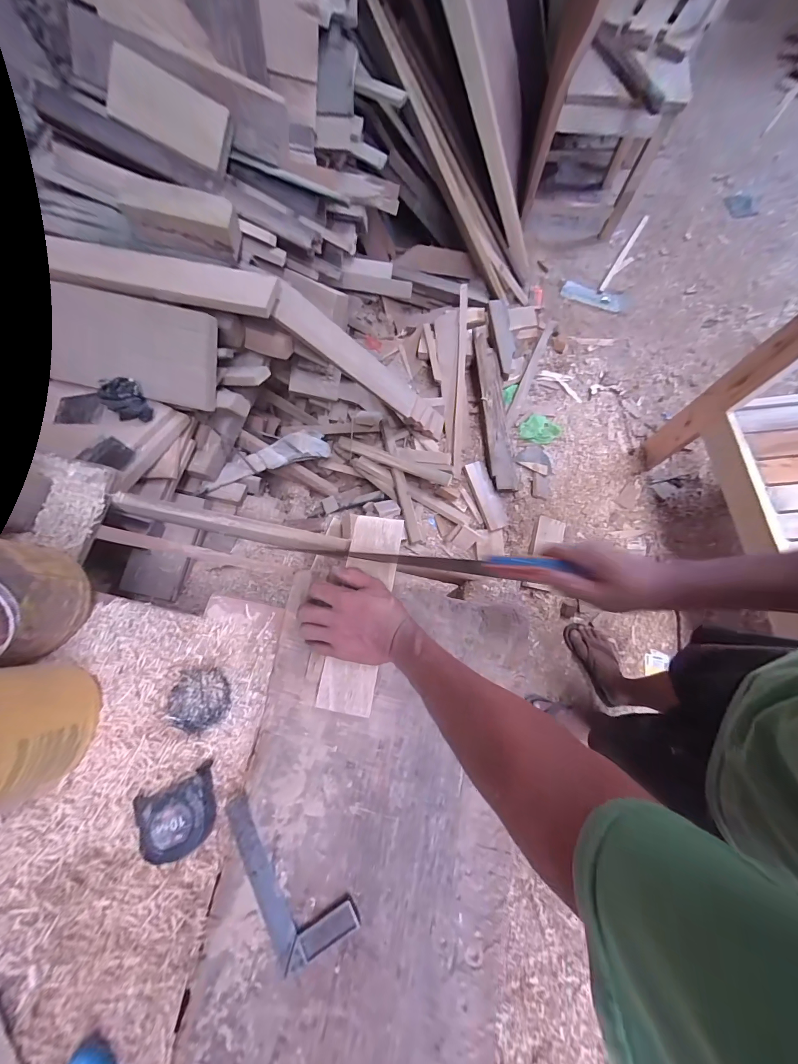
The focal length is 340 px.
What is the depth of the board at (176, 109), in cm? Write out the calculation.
Opposite edges: (108, 75), (229, 146)
Real size ≈ 28.5 cm
Size in pixels = √((229 - 108)² + (146 - 75)²) = 140 px
Distance from the camera = focal length × real size / size in pixels = 340 × 28.5 / 140 = 69.2 cm
